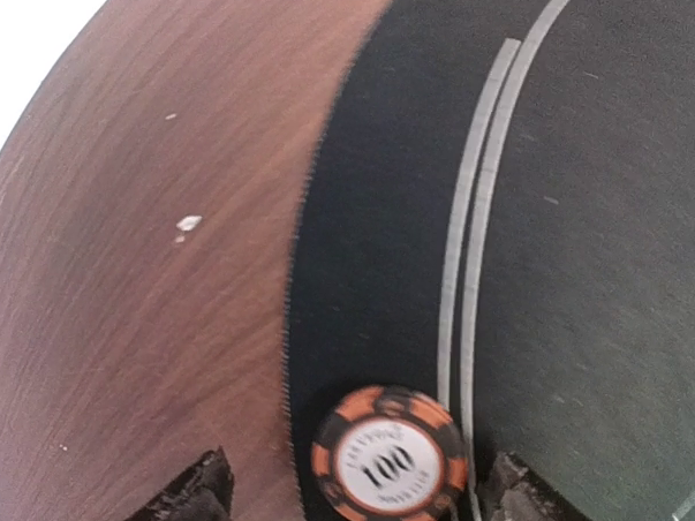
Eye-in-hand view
the orange-and-black poker chip at column 390, row 458 further than 3 in from cam
Yes.
How far does the camera sit from the point at column 115, row 515? (Unit: inches)
4.9 in.
Camera-wise, the point at column 198, row 76 or the point at column 637, row 516, which is closer?
The point at column 637, row 516.
Measure the straight-line distance from the point at column 637, row 516 to the point at column 198, row 76. (Unit: inches)
8.7 in.
Estimate depth: the point at column 433, row 397. (Unit: inches)
3.9 in.
Which is further into the scene, the point at column 369, row 412 or the point at column 217, row 55?
The point at column 217, row 55.
What's the camera's distance to the point at column 93, row 63? (Unit: inches)
6.3 in.
For the log: distance between the point at column 217, row 55 and the orange-and-black poker chip at column 390, row 458? (Unit: inches)
6.1 in.
